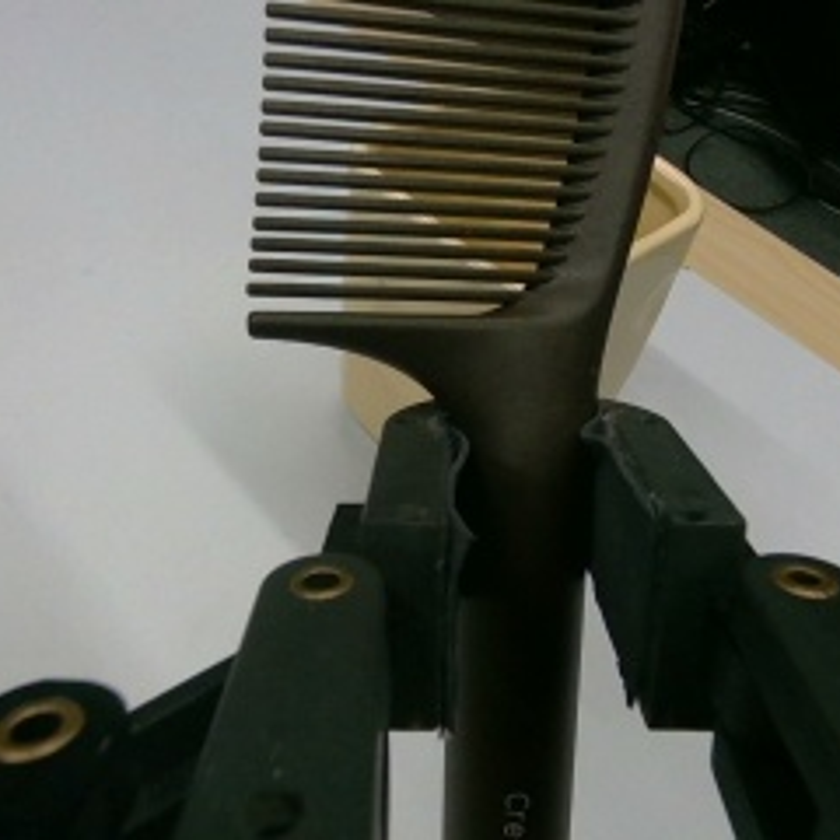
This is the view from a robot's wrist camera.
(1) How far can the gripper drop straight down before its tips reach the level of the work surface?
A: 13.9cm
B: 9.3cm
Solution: A
